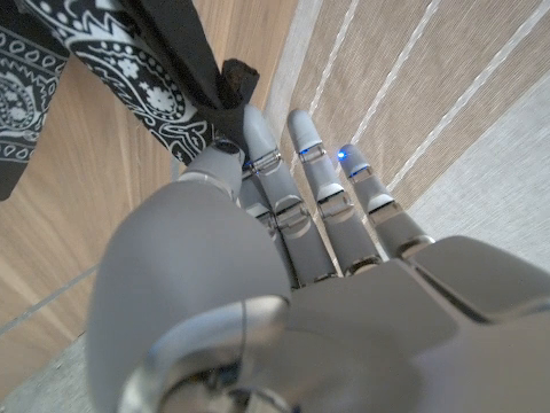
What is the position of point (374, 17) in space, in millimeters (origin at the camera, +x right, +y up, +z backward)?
(151, 264, -397)

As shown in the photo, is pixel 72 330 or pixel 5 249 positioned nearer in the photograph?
pixel 5 249

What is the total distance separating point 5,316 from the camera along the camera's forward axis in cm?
35.9

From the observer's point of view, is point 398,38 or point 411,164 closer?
point 398,38

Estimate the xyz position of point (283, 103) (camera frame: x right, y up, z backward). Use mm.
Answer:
(18, 205, -561)

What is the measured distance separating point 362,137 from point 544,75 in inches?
9.46

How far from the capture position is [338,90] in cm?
47.7

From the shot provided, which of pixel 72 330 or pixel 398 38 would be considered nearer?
pixel 398 38

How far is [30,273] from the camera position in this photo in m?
0.35

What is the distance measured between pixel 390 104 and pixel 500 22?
0.498 ft

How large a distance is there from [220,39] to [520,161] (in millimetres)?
461

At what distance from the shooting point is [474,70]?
1.178 ft

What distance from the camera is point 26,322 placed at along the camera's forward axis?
401 mm

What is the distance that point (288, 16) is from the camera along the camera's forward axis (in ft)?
1.48

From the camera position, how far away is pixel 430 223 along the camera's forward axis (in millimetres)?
494

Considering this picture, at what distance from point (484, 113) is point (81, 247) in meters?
0.63

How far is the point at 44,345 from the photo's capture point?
481 millimetres
